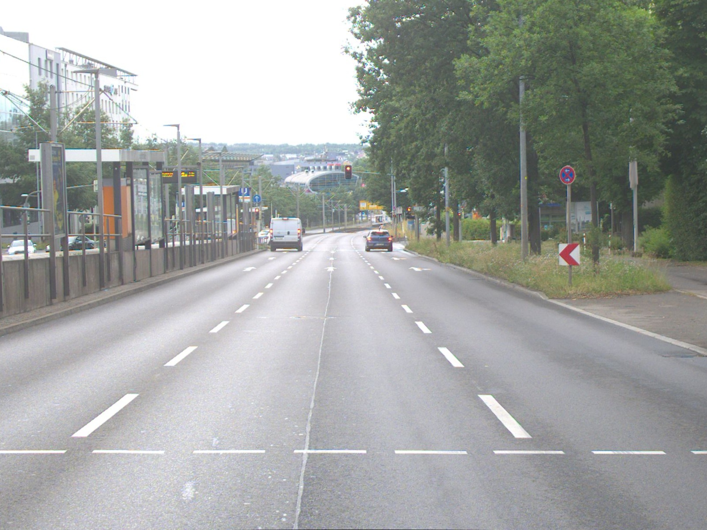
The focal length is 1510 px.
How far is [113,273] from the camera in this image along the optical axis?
3534 cm

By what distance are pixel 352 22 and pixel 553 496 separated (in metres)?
39.0

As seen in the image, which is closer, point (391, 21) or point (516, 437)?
point (516, 437)

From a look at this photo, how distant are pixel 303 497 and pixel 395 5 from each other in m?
36.9

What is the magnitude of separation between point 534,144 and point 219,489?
3545cm

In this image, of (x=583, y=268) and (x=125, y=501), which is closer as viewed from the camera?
(x=125, y=501)

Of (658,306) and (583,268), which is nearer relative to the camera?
(658,306)

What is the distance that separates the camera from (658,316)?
2745cm

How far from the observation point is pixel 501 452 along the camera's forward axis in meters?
10.8

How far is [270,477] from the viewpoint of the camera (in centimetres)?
961

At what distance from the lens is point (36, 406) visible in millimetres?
13301

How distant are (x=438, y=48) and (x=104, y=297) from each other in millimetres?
15732

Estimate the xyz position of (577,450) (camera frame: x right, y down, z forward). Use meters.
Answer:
(1.62, 1.33, 10.93)

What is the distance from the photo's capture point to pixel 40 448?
10949mm

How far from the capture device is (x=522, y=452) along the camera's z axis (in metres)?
10.8

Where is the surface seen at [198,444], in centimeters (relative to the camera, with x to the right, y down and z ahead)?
(-114, 130, 1108)

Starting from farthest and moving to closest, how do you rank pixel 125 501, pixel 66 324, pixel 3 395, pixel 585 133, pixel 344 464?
pixel 585 133 → pixel 66 324 → pixel 3 395 → pixel 344 464 → pixel 125 501

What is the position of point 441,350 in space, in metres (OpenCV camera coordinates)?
(1.16, 1.12, 20.04)

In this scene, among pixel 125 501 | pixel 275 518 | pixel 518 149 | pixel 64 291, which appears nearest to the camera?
pixel 275 518

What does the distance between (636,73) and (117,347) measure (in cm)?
1918

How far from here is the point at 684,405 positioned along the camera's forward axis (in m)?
13.7

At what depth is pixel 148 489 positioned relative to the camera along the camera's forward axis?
30.3 feet

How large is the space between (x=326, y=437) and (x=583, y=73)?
25421mm
